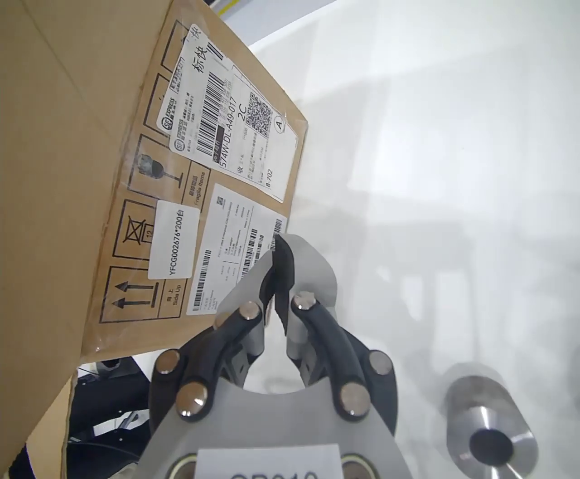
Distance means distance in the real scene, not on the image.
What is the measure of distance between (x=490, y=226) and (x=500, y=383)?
0.329 ft

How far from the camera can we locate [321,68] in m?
0.25

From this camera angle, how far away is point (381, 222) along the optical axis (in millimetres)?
184

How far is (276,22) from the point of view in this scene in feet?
4.68

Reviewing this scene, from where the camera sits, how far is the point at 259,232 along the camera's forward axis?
0.21 metres

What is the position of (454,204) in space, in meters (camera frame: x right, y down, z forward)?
(0.125, -0.024, 0.153)

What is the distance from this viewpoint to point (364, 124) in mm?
205

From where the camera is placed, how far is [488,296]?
135 millimetres

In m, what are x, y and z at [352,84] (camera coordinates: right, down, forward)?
(0.072, -0.158, 0.218)

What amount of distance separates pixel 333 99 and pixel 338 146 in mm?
59

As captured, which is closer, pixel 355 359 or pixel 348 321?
pixel 355 359

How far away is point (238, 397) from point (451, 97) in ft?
0.78

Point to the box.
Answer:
[68,158]

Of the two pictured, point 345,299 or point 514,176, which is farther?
point 345,299

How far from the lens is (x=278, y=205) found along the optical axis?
22.9 cm

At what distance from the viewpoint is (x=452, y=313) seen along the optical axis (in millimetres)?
146

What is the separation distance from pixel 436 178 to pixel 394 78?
10.7 cm

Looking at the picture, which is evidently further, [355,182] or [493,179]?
[355,182]
